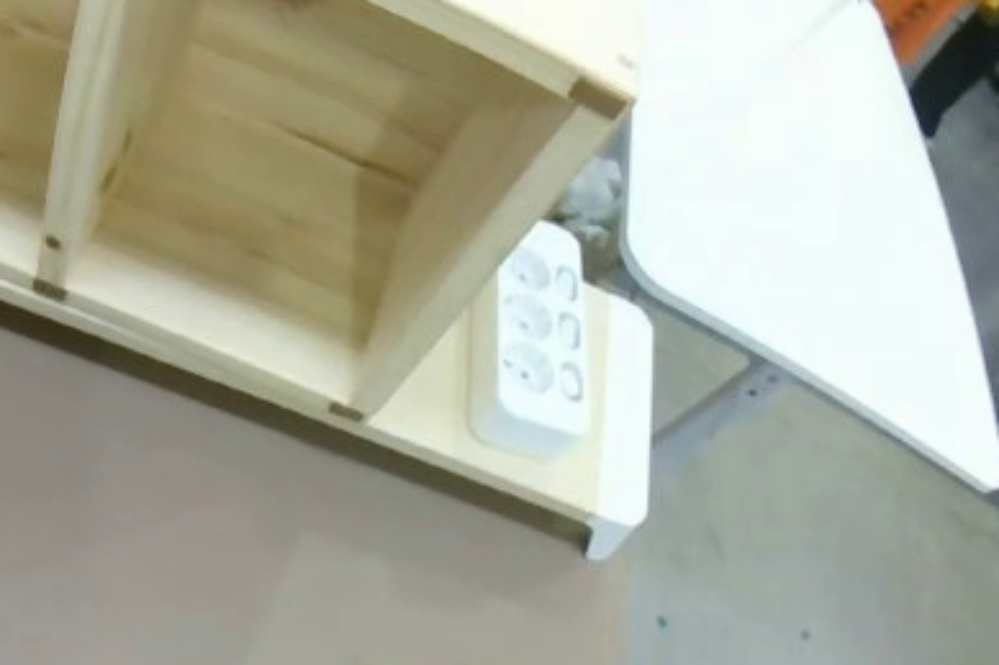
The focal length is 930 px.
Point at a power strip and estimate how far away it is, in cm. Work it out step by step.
Pixel: (548, 335)
Opposite edges: (473, 340), (584, 340)
Span in the image = 584 - 473 = 111 px
True span ≈ 7.7 cm
Depth = focal length × true span / span in the image = 930 × 7.7 / 111 = 64.5 cm
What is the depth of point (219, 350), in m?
0.529
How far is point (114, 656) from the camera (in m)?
0.500
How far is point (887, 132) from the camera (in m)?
1.265
